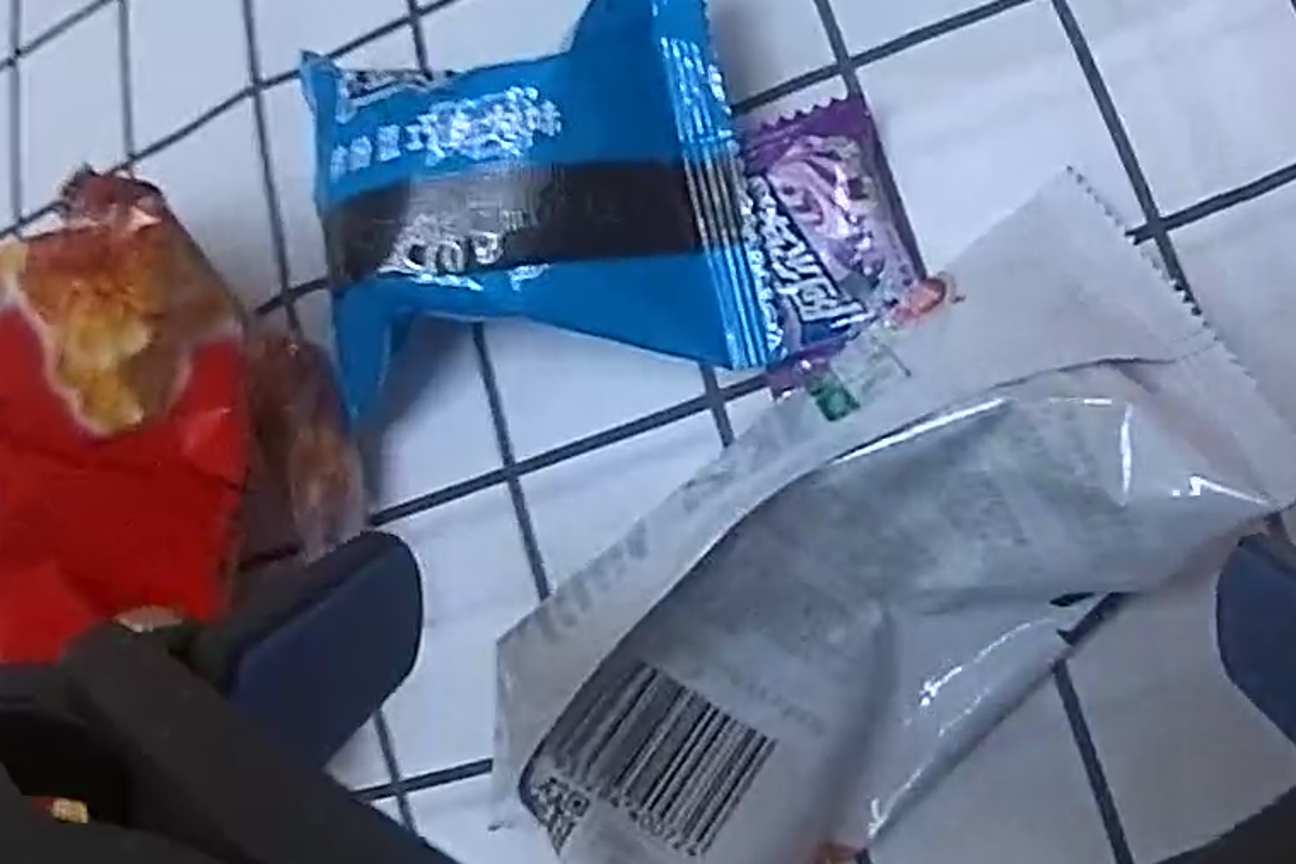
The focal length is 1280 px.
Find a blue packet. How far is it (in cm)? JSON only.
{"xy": [572, 186], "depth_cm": 18.1}
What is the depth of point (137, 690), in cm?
7.5
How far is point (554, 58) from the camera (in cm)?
18.2
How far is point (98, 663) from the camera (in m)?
0.08
